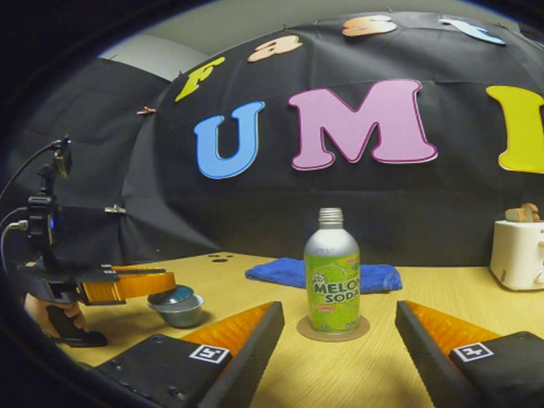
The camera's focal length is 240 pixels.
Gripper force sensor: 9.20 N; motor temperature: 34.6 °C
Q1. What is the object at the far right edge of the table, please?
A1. A white toaster

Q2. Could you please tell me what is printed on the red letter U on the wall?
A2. The letter U on the wall is actually blue, and nothing appears to be printed on it.

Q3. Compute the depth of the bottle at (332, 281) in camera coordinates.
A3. 24.2 centimeters

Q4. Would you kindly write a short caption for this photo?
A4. A gripper faces a table of everyday items in front of a black backdrop decorated with colourful letters.

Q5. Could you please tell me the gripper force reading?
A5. 9.20 N

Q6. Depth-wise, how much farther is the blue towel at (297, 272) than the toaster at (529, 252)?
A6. 31.3 centimeters

